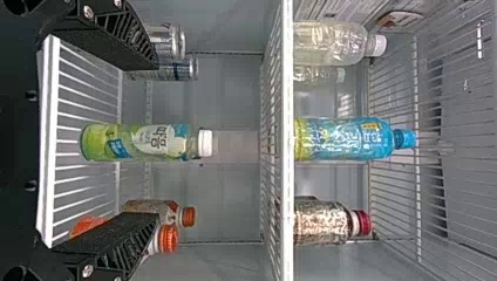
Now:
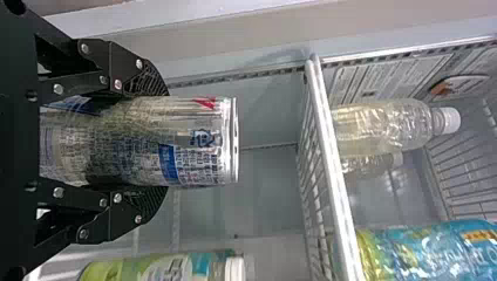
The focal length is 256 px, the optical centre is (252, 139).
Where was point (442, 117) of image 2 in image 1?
[374, 42]
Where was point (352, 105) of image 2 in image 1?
[311, 21]
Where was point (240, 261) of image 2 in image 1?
[210, 132]
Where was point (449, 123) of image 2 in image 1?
[378, 48]
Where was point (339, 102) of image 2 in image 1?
[305, 18]
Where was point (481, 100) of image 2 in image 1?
[413, 36]
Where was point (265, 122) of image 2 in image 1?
[238, 28]
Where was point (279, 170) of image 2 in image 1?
[244, 76]
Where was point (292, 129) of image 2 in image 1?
[261, 39]
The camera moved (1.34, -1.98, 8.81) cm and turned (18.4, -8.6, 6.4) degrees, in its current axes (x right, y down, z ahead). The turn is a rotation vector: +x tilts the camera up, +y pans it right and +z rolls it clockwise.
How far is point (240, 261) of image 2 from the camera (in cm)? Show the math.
In image 1: (210, 132)
Lens distortion: small
With the camera's turn undone = (210, 132) rotated by (-18.4, 8.6, -6.4) degrees = (252, 219)
Shift in y = 219 − 261 = -42 px
Pixels from centre = 219 − 139 = 80 px
Depth = (focal length × move down − pixels from centre × move ahead) / shift = (256 × (-1.98) − 80 × 8.81) / (-42) = (-506.88 − 704.8) / (-42) = -1211.68 / (-42) = 28.8 cm
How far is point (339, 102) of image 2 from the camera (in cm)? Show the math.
In image 1: (305, 18)
Lens distortion: small
With the camera's turn undone = (305, 18) rotated by (-18.4, 8.6, -6.4) degrees = (331, 99)
Shift in x = 331 − 339 = -8 px, too small to triangulate
Estimated depth ≈ 40.4 cm
